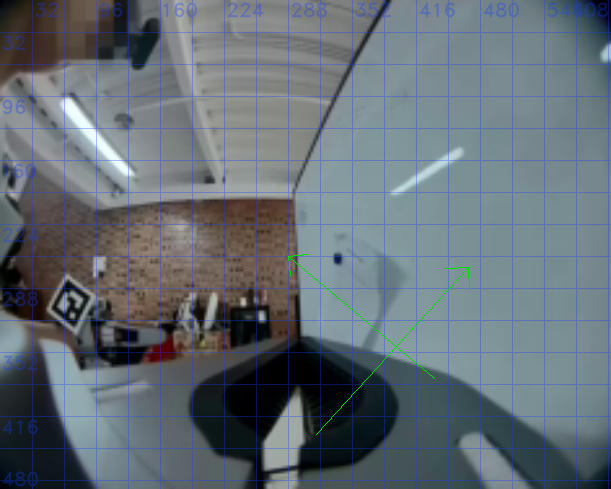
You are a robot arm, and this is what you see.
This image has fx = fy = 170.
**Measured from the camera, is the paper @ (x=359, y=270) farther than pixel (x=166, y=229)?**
Nope

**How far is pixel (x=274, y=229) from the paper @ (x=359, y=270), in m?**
Approx. 1.88 metres

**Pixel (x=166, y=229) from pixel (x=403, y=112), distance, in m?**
Approx. 2.61 metres

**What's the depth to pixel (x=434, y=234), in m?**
Approx. 0.18 metres

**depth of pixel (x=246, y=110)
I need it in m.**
Approx. 1.31 metres

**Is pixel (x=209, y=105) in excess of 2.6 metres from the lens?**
Nope

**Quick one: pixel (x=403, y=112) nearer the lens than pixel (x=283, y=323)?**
Yep

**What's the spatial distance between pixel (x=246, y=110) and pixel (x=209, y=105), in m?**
Approx. 0.35 metres

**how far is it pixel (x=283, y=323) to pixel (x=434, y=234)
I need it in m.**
Approx. 2.05 metres

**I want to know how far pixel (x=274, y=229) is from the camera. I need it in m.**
Approx. 2.13 metres

